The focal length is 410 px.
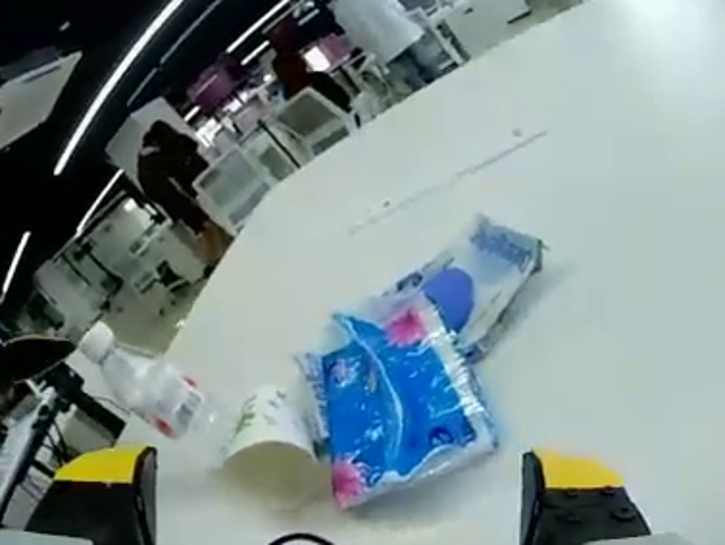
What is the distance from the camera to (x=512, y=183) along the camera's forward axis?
39.1cm

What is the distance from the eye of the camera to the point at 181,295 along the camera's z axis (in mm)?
4356

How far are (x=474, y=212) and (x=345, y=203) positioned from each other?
305 millimetres

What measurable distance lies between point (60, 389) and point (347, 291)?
57.6cm

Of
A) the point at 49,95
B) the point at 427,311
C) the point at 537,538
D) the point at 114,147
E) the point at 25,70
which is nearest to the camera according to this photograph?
the point at 537,538

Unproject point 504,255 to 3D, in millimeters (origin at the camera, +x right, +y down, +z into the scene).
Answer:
(108, -13, 295)

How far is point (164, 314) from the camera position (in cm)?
434.9

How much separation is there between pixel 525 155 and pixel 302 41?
10.408ft

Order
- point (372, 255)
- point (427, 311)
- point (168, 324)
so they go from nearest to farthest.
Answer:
1. point (427, 311)
2. point (372, 255)
3. point (168, 324)

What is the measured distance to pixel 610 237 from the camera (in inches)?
10.04

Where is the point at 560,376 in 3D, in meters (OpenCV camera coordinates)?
(0.116, 0.060, 0.211)

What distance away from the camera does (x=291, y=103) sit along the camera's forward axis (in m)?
2.50

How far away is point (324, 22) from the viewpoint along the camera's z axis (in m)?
2.88

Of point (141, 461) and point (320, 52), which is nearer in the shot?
point (141, 461)

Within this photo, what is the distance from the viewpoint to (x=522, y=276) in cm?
26.7

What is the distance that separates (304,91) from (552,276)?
2.48 meters

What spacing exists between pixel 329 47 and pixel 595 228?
131.63 inches

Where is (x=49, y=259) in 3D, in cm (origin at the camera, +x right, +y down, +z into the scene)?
(-409.4, -19.0, 416.4)

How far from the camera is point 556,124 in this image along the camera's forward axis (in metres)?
0.42

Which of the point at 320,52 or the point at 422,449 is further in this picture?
the point at 320,52

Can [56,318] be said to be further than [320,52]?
Yes

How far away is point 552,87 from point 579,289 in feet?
1.30

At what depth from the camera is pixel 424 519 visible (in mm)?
196
